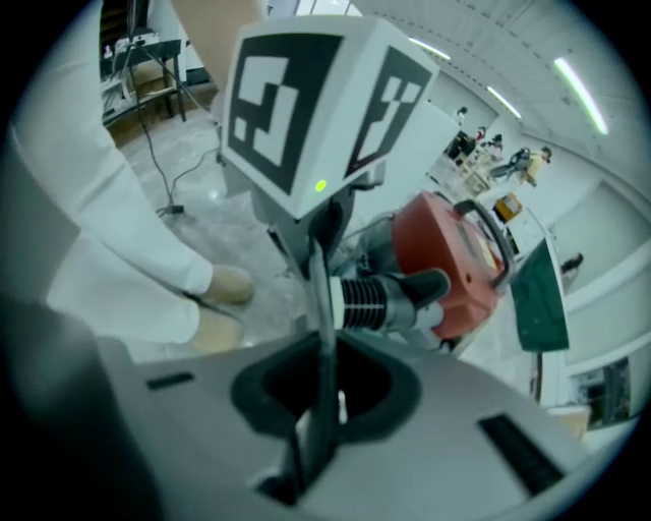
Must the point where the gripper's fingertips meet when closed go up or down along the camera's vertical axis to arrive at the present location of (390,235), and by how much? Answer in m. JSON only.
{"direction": "up", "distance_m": 0.081}

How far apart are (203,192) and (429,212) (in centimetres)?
86.2

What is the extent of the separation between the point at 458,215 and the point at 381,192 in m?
0.489

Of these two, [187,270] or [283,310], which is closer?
[187,270]

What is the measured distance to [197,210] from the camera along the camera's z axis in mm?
529

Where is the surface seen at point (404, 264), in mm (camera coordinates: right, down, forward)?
(87, 10, 169)

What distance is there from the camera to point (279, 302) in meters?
0.485

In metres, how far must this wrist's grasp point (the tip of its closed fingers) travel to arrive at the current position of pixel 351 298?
0.037

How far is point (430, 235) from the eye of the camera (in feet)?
0.479

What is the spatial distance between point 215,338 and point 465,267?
556 millimetres

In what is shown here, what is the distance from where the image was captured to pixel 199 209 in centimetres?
53.3

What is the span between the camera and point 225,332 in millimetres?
366

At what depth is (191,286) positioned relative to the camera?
325 millimetres

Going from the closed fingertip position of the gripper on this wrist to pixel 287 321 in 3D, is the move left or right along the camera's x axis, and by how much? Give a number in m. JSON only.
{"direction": "left", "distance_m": 0.133}

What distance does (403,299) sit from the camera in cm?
13.5

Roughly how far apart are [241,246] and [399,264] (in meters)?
0.543

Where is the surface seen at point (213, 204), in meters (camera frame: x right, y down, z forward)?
(-0.519, -0.230, 0.563)

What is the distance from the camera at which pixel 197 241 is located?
0.477 metres

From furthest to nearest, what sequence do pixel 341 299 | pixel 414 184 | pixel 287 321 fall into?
pixel 414 184 → pixel 287 321 → pixel 341 299

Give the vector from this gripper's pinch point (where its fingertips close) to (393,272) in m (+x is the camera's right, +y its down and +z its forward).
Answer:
(0.085, -0.033, 0.074)

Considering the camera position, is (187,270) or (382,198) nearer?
(187,270)

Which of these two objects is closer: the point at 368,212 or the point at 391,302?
the point at 391,302

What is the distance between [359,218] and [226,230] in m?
0.614

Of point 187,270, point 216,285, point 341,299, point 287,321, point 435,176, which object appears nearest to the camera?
point 341,299

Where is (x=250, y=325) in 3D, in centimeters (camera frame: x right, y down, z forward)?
(-25.1, 22.0, 42.8)

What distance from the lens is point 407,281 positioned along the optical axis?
137 mm

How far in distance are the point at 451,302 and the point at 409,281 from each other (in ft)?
0.181
